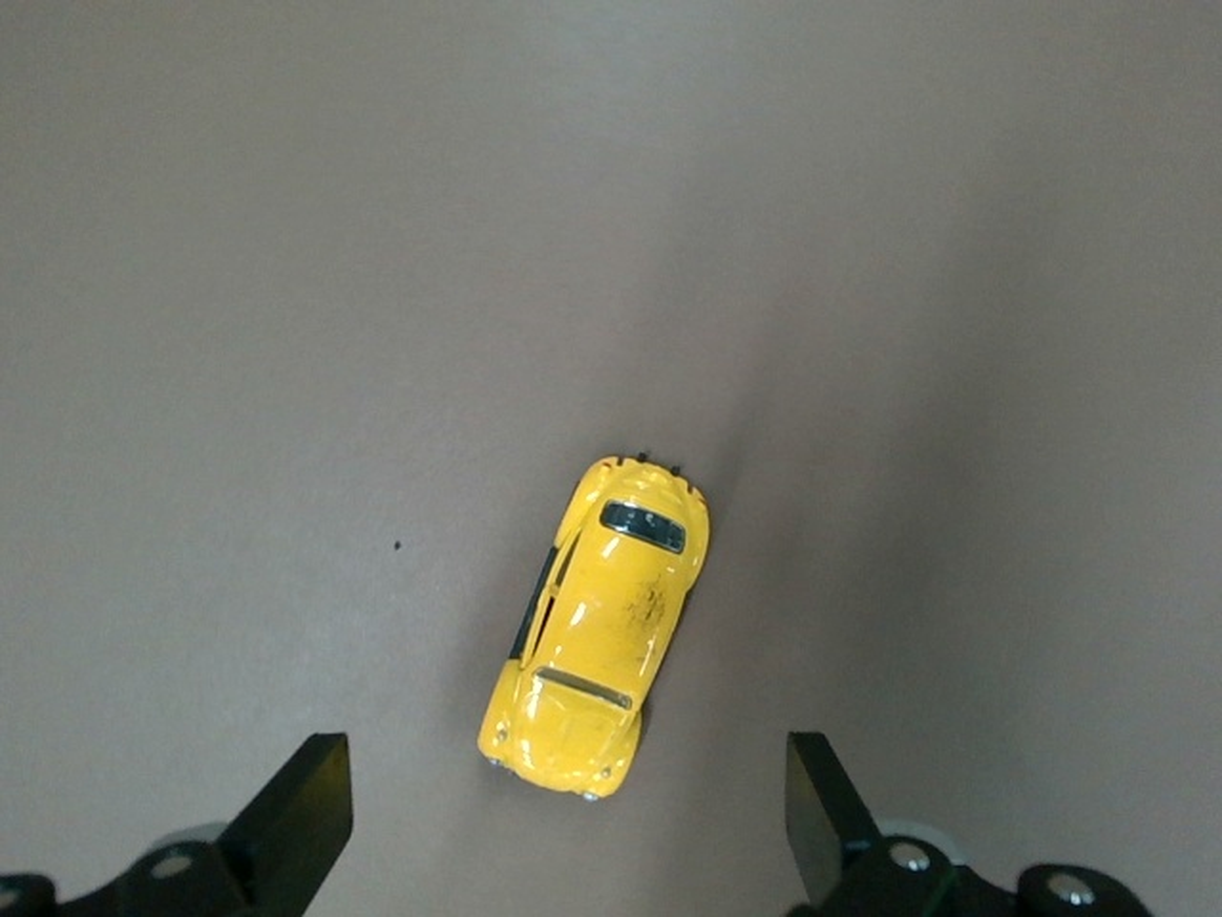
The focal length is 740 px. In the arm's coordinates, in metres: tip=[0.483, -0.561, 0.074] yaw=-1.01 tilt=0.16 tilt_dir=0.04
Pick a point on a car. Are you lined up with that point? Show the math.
Car: pixel (596, 619)
Going straight down, the gripper lands at: (568, 685)
Error right in the image: about 0.009 m
Error up in the image: about 0.019 m
Image right, in the arm's axes = (cos(yaw), sin(yaw)) = (cos(-1.01), sin(-1.01)) = (0.532, -0.847)
Image up, in the arm's axes = (-sin(yaw), cos(yaw)) = (0.847, 0.532)
Move = error right * image right + error up * image up = 0.009 * (0.532, -0.847) + 0.019 * (0.847, 0.532) = (0.021, 0.002) m
Goal = tip + move = (0.483, -0.561) + (0.021, 0.002) = (0.504, -0.559) m
Length of the move = sqrt(0.021^2 + 0.002^2) = 0.021 m
Lined up (within 0.02 m)? 0.021 >= 0.02, so no
